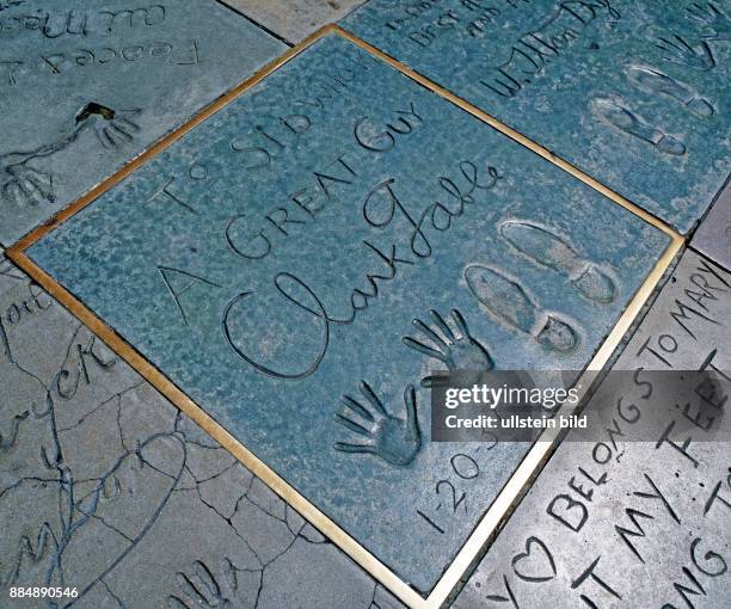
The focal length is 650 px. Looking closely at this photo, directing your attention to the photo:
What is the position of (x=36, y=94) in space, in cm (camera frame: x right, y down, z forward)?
(-76, -49, 150)

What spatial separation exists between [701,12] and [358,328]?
1.41m

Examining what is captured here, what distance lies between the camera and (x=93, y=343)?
1188 millimetres

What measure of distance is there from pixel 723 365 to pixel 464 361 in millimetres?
516

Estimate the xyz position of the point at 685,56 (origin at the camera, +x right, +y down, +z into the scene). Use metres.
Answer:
(0.85, -0.66, 1.72)

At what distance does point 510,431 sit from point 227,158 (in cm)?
83

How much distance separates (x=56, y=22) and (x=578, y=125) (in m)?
1.32

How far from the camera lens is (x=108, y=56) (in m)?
1.57

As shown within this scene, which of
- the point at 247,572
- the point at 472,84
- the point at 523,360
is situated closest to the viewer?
the point at 247,572

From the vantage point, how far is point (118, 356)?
46.4 inches

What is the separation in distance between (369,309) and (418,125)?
0.51 metres

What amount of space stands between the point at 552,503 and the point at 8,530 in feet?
2.90

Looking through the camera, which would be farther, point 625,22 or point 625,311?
point 625,22

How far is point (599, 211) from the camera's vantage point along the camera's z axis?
4.66 feet

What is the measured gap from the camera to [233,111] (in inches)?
59.0

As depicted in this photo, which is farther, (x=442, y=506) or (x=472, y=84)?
(x=472, y=84)

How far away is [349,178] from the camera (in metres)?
1.42

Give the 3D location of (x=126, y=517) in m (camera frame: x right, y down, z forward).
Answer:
(-0.38, 0.34, 1.04)

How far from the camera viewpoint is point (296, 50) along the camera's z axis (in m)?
1.62

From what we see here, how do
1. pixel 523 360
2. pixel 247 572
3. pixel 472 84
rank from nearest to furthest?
pixel 247 572, pixel 523 360, pixel 472 84

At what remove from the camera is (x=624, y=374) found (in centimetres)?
124

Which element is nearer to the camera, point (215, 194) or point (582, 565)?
point (582, 565)

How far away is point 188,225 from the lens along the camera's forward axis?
133cm
